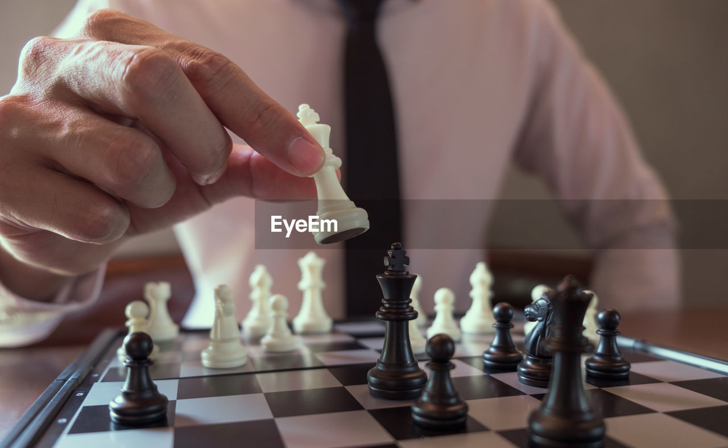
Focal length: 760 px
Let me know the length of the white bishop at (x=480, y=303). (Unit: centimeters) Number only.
3.6

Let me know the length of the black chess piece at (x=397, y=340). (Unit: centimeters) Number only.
5.7

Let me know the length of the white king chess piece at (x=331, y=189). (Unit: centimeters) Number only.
5.1

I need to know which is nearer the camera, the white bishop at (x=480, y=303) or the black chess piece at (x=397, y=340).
black chess piece

